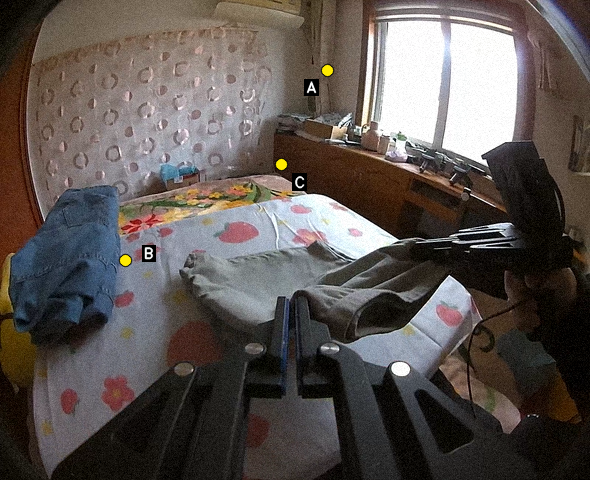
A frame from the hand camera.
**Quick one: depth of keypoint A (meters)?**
1.71

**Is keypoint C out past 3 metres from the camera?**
No.

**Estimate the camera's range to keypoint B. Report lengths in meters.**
0.32

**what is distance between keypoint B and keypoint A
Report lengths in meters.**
2.31

